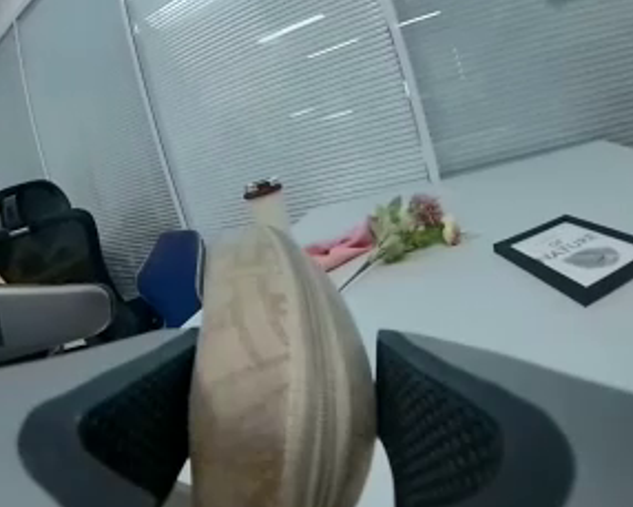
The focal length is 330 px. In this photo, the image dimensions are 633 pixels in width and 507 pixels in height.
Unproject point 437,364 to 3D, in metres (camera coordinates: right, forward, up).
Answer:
(0.028, 0.079, -0.027)

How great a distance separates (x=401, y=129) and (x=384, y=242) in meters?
0.60

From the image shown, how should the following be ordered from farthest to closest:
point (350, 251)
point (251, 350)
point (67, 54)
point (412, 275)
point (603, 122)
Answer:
point (67, 54) → point (603, 122) → point (350, 251) → point (412, 275) → point (251, 350)

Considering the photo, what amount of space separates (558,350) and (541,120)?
898mm

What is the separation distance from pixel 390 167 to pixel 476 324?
2.628 feet

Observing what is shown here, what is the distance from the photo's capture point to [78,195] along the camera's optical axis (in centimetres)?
169.2

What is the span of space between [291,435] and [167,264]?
3.871 feet

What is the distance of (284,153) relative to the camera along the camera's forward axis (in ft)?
3.88

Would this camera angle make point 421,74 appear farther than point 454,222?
Yes

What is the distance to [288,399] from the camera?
0.08 m

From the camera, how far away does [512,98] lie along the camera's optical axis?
88.7 centimetres

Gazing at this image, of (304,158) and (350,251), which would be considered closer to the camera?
(350,251)

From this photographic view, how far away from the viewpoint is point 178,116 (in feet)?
4.13

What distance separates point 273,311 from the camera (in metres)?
0.09

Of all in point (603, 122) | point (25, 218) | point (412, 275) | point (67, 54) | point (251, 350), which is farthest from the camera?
point (67, 54)

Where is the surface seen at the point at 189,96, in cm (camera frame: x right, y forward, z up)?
(-52.6, 120.6, 63.1)

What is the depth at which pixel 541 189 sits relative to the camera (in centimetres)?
68.3

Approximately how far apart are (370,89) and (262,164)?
49.5 centimetres

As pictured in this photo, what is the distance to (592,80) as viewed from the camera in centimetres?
78.3

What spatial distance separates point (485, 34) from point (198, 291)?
1182 millimetres

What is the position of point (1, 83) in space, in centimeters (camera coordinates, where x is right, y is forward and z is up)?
(-233.8, 164.0, 112.2)

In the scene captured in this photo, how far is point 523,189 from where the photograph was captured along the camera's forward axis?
0.72 metres

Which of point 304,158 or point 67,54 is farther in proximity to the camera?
point 67,54
